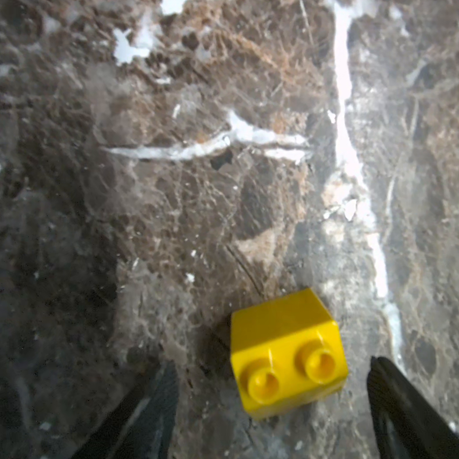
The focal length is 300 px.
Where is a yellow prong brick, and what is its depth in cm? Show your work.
Location: (289, 359)
Endpoints: (233, 370), (339, 336)
Span in the image = √((339 - 233)² + (370 - 336)²) = 111 px
Real span ≈ 3.1 cm
Depth = focal length · real span / span in the image = 300 · 3.1 / 111 = 8.4 cm
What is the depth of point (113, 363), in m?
0.11
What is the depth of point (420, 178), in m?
0.12
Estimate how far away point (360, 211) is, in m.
0.12
